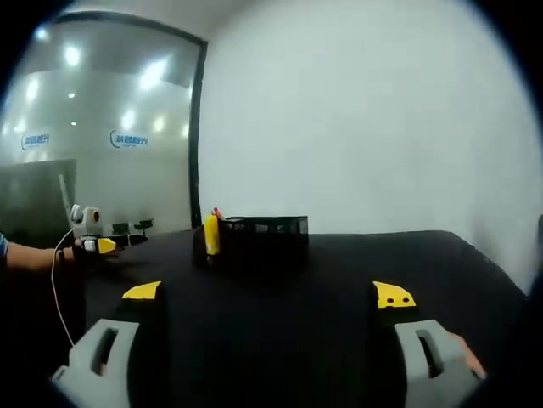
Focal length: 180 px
### Let me check the distance from the point at (354, 235) to the point at (164, 149).
[A] 1069 mm
[B] 1886 mm
A

### Is the point at (380, 210) at a shallower depth than the point at (164, 149)?
[A] Yes
[B] No
A

### Find the distance between the point at (220, 174) and the camera.
[A] 945 mm
[B] 99 mm
[C] 446 mm
[D] 211 mm
A

### What depth does the camera see the point at (354, 235) at?
[A] 326 mm
[B] 553 mm
B

### Which of the two, the point at (368, 116) or the point at (312, 224), is further from the camera?
[A] the point at (368, 116)
[B] the point at (312, 224)
B

### The point at (220, 174) from the point at (312, 224), distance?
[A] 566 mm
[B] 1231 mm
[C] 835 mm
A

### please estimate depth for the point at (239, 121)
[A] 1408 mm
[B] 509 mm
[C] 2342 mm
[D] 846 mm
D

